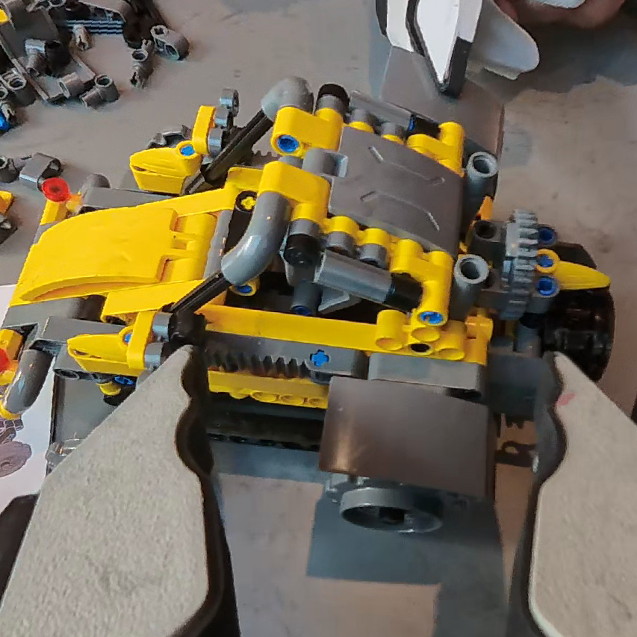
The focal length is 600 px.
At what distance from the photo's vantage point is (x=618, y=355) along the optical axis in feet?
0.700

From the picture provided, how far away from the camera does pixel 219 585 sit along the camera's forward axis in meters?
0.073

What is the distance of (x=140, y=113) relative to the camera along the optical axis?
0.922 feet

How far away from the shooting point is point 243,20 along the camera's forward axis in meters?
0.310

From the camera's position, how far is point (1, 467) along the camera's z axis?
7.86 inches
